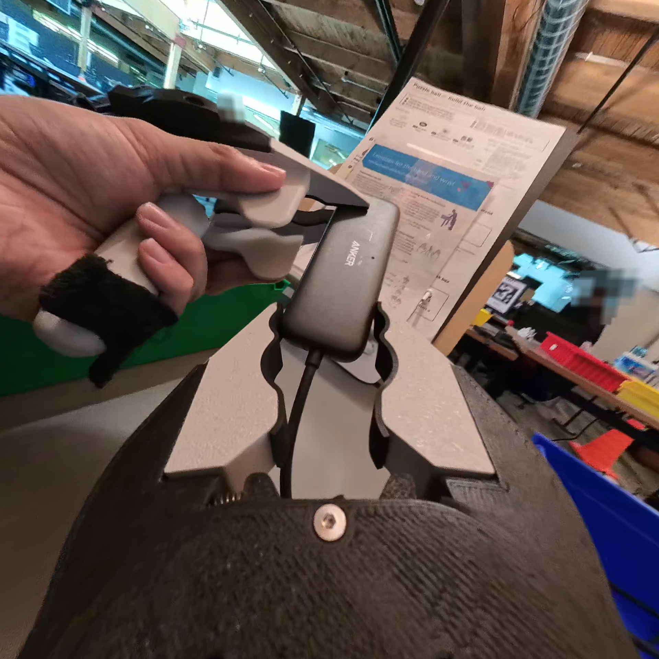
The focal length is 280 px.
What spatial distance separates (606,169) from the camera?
13.050 ft

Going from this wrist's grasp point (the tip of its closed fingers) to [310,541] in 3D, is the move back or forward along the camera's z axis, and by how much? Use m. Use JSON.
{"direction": "back", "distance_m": 0.105}

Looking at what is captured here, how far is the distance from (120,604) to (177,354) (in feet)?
0.985

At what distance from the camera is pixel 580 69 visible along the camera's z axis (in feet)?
9.816

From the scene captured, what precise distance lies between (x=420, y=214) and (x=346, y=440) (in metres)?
0.349

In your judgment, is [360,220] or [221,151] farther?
[360,220]

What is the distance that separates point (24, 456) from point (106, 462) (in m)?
0.043

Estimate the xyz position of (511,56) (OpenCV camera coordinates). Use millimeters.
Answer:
(1787, -2671, 2708)

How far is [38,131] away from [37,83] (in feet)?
16.694

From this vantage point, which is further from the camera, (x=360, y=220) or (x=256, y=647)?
(x=360, y=220)

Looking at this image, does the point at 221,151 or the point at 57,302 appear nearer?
the point at 57,302

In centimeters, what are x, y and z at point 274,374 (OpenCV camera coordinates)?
(-2.1, 1.7, 10.4)

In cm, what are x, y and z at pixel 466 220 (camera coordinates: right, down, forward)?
(20.5, -16.3, 41.3)

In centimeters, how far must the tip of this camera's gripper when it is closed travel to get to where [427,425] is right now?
9.4

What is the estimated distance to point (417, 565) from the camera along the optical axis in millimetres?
45

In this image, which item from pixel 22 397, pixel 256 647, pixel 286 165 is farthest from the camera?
pixel 22 397

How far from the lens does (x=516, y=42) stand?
100.06 inches

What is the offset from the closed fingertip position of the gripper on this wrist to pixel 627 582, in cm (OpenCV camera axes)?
(30.8, 27.6, 13.3)

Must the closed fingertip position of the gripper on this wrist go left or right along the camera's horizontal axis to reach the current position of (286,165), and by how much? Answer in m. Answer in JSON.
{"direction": "left", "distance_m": 0.023}

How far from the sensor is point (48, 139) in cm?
9.8

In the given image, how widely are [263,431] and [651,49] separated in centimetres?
473.7

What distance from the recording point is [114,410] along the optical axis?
22.8cm

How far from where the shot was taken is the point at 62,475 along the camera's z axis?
0.176 m

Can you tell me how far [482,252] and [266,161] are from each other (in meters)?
0.358

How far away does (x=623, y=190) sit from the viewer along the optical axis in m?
4.696

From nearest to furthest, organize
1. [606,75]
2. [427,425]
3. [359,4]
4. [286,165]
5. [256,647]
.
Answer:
1. [256,647]
2. [427,425]
3. [286,165]
4. [606,75]
5. [359,4]

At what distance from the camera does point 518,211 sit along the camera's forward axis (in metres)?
0.405
